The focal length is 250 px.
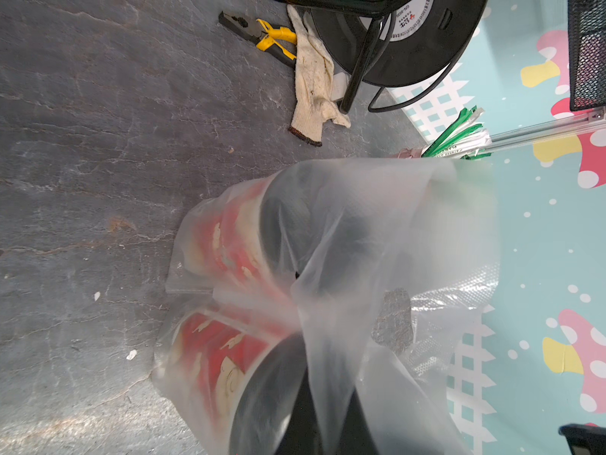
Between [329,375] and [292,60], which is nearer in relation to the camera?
[329,375]

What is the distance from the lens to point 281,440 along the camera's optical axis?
6.1cm

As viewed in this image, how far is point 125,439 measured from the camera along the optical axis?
244 millimetres

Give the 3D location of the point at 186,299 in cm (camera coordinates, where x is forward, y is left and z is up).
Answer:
(26.8, 11.5, -6.8)

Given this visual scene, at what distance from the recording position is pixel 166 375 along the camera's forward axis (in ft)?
0.79

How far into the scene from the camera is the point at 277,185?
161 mm

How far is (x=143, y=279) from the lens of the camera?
0.26m

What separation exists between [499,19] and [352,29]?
0.34m

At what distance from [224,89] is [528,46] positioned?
0.63 m

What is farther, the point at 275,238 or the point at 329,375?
the point at 275,238

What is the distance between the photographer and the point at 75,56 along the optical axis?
0.23m

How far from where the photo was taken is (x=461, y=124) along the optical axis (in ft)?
1.47

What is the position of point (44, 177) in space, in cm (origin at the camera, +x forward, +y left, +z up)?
(21.6, 20.1, 3.7)

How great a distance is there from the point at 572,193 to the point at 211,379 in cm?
89.5

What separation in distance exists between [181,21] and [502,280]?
87.6 cm

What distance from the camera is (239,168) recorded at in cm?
32.9

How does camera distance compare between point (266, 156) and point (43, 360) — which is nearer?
point (43, 360)
